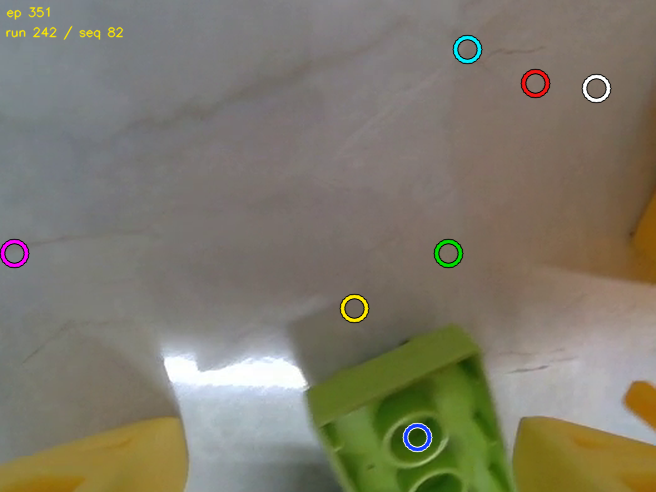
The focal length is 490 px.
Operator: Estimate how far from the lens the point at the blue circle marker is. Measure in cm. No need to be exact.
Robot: Depth: 9cm.
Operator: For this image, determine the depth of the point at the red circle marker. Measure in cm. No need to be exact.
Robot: Roughly 8cm from the viewpoint.
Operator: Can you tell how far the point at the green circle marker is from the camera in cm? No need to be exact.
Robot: The point at the green circle marker sits about 9cm away.
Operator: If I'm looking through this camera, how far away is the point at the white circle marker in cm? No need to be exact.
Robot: It's 9cm away.
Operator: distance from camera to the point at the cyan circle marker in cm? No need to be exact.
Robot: It's about 8cm away.
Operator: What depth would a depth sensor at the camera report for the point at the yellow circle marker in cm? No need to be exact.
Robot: Somewhere near 9cm.
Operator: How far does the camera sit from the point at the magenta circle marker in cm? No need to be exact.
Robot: Approximately 8cm.
